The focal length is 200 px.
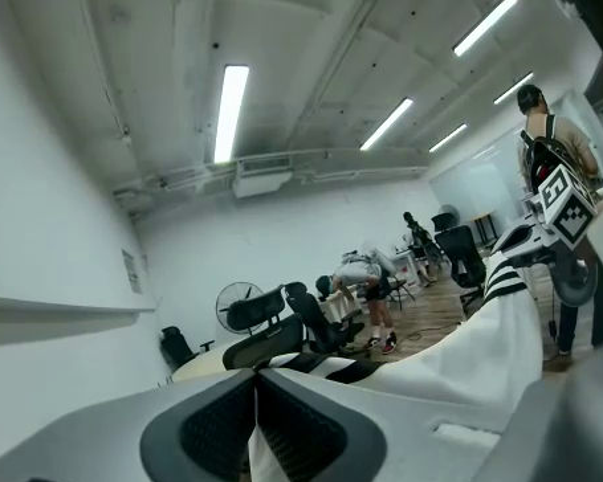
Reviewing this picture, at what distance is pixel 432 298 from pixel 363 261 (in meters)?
1.931

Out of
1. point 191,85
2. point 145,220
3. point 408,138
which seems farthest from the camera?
point 408,138

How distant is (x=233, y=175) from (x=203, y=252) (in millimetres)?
1412

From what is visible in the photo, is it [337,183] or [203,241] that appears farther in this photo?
[337,183]

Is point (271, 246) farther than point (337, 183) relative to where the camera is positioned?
No

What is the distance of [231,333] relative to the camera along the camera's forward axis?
282.8 centimetres

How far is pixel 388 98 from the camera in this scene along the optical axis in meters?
3.734

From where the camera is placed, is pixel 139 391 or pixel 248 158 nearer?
pixel 139 391

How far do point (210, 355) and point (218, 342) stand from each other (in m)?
1.111

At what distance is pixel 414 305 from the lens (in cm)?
328.3

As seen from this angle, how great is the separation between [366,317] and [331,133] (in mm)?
3800

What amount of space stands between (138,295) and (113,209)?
1.155 meters

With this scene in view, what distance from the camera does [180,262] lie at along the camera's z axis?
9.290ft

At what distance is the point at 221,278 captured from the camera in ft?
10.057

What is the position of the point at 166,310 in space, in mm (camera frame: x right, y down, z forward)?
(-2027, 1043, 2474)

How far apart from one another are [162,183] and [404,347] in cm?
350.5

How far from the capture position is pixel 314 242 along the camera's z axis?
13.537ft

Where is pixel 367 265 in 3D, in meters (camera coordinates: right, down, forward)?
(0.783, 0.277, 2.365)

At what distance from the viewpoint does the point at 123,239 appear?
1963 mm

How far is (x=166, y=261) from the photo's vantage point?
2.724m

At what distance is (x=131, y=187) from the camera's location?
2107mm

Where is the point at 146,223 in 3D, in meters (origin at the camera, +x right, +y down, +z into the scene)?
(-2.560, -0.370, 2.744)

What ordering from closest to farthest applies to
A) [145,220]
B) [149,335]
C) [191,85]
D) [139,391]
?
[139,391]
[191,85]
[149,335]
[145,220]
